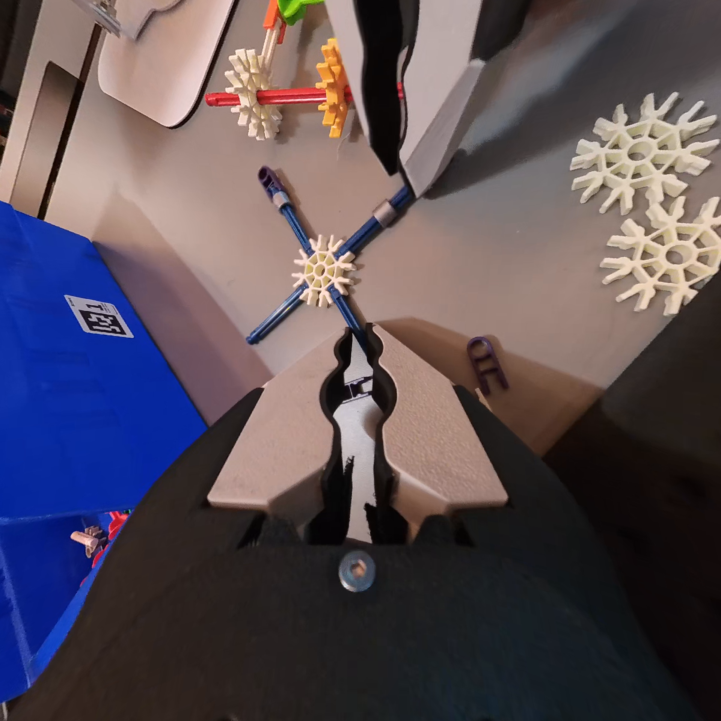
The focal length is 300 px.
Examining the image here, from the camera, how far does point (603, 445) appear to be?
0.10 metres

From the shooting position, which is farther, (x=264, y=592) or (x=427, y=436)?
(x=427, y=436)

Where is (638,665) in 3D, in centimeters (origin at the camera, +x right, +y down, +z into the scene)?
(3.9, 4.3, 4.3)

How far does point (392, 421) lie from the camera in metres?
0.08

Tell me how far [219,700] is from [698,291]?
151 mm

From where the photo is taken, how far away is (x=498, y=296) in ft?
0.42

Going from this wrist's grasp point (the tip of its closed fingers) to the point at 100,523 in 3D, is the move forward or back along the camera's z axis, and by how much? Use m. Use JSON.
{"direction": "forward", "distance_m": 0.110}

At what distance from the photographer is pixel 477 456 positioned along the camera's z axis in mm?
73

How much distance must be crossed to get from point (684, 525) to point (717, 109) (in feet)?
0.43

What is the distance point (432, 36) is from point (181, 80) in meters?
0.25

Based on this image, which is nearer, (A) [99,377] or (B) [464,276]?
(B) [464,276]

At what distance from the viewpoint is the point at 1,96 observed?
82.4cm

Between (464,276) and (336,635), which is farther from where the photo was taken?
(464,276)

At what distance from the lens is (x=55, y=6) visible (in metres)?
0.34

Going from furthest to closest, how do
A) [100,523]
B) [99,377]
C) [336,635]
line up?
[100,523] → [99,377] → [336,635]

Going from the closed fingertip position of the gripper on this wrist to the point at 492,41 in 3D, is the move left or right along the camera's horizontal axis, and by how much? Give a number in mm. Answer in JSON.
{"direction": "right", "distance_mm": 31}

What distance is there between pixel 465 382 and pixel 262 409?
0.288 ft

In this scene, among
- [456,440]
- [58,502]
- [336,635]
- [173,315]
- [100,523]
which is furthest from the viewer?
[100,523]

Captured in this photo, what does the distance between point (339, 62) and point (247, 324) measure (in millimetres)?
141

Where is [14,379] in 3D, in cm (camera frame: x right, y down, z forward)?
(-16.0, 0.9, 14.0)

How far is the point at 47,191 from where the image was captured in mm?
340

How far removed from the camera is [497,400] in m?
0.13

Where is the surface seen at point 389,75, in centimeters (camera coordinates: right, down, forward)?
(1.0, -10.2, 10.9)

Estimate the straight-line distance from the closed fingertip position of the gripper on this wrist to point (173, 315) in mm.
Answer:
162

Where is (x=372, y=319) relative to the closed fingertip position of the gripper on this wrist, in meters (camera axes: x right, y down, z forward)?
(0.006, -0.006, 0.002)

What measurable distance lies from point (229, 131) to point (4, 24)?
4.113 ft

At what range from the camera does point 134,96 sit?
25.4 centimetres
